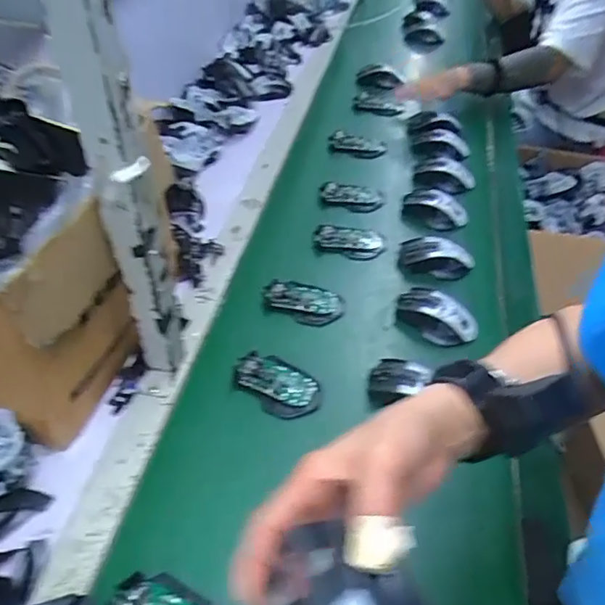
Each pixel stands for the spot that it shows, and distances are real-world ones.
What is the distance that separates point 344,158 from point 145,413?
66.6 centimetres

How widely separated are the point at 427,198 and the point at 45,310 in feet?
2.16

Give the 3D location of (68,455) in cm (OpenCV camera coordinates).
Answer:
(-26.3, 17.3, 60.6)

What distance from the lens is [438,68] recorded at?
5.099 feet

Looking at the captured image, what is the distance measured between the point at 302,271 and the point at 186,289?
0.581ft

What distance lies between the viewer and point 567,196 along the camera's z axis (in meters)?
1.25

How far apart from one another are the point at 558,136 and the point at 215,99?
91.9cm

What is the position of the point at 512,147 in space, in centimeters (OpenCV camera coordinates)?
(45.6, -33.6, 116.9)

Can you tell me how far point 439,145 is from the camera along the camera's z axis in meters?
1.07

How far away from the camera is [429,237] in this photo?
85.9 centimetres

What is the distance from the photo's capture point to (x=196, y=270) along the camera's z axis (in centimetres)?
82.5

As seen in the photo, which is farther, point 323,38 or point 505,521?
point 323,38

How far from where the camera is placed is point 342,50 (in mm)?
1520

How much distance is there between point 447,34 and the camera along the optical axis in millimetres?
1525

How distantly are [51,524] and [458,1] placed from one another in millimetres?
1619

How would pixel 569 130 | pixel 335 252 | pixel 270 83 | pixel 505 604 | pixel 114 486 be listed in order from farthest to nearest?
pixel 569 130
pixel 270 83
pixel 335 252
pixel 114 486
pixel 505 604

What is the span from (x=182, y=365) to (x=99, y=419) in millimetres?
119

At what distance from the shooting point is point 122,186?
47.7 centimetres

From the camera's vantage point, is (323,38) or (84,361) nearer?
(84,361)

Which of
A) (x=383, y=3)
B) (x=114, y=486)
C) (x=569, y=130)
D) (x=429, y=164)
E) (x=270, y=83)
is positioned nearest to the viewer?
(x=114, y=486)

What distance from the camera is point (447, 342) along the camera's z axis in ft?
2.39

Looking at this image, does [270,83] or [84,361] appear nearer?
[84,361]

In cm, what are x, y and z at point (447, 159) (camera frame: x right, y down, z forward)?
(28.3, -27.8, 104.8)
